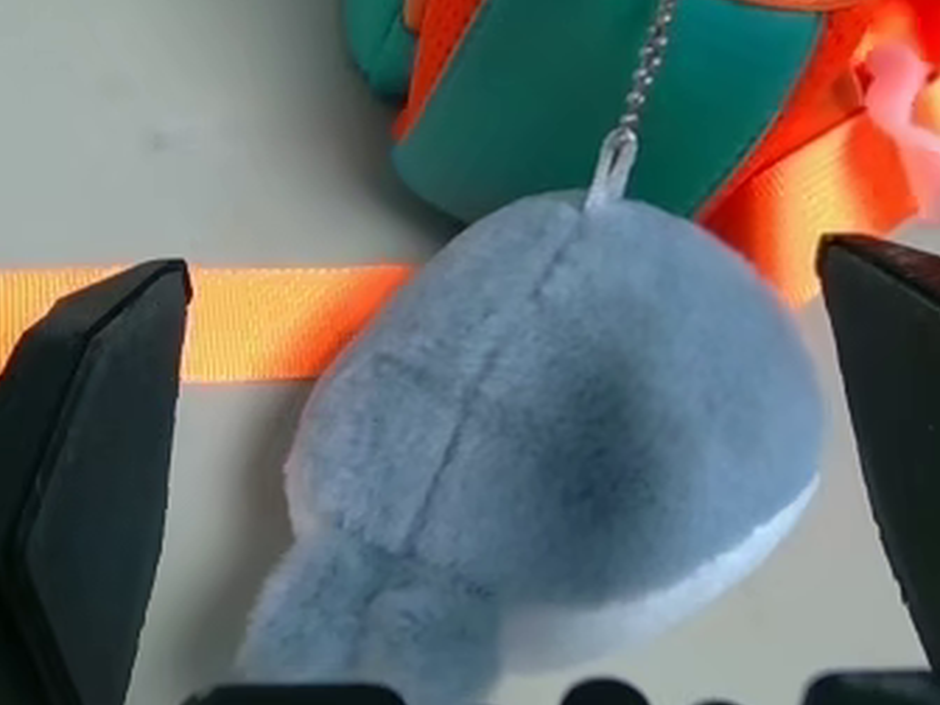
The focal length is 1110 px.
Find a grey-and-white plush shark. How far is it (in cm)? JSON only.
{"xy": [569, 409], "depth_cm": 17.0}
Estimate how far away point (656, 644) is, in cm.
22.0
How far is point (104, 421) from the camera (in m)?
0.096
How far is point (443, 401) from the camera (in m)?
0.171
